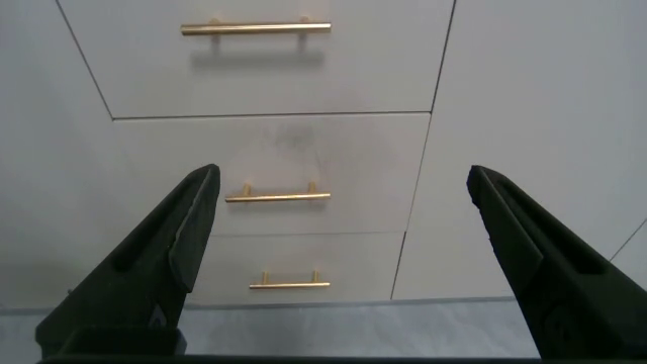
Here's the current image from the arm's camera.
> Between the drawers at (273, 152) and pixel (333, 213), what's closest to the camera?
the drawers at (273, 152)
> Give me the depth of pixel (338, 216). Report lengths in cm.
~52.6 centimeters
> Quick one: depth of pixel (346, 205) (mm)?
~509 millimeters
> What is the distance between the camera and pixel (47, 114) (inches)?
~15.1 inches
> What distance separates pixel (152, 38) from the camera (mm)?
~328 millimeters
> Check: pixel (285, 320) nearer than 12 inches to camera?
no
